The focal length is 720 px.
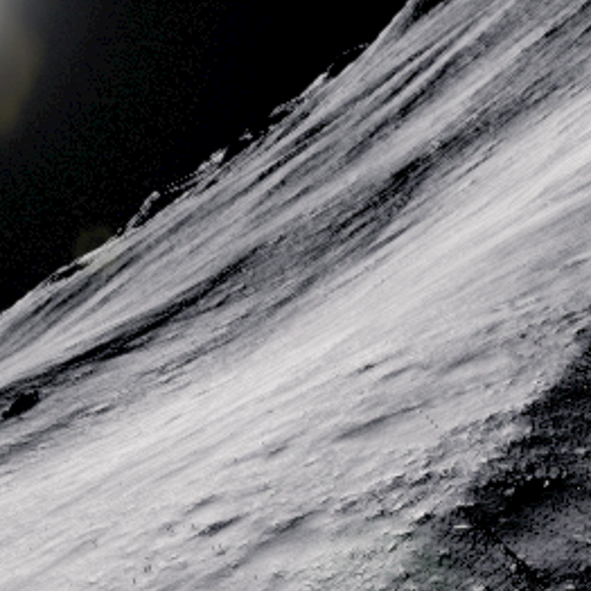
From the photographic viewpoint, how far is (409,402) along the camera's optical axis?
9508 millimetres

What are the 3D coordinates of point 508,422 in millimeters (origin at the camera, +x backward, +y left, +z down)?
(-7549, -1998, 1274)

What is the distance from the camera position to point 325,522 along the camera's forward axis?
6904 mm

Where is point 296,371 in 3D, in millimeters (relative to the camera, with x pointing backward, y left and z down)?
(-16580, 93, 1753)

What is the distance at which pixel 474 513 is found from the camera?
6161 millimetres

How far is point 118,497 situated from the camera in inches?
479

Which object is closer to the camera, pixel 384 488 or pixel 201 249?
pixel 384 488

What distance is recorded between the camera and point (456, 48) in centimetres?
8597

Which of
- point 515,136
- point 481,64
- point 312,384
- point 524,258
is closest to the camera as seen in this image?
point 312,384

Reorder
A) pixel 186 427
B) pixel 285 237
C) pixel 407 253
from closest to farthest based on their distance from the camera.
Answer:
pixel 186 427 < pixel 407 253 < pixel 285 237

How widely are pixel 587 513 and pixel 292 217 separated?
53.1 m

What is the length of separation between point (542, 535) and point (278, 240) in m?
47.7

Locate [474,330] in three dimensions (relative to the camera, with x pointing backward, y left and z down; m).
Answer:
(-11.54, -2.56, 0.56)

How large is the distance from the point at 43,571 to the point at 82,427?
23.4m

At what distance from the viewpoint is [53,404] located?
4003 cm

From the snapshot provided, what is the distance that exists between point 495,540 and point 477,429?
6.55 ft

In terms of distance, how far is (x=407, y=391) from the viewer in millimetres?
10014

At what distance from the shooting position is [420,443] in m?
7.96

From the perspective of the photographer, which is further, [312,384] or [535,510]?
[312,384]

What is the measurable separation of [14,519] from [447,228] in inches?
752

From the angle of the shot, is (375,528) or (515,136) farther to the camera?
(515,136)

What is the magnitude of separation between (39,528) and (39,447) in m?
18.9

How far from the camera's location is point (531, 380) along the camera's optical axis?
28.0ft
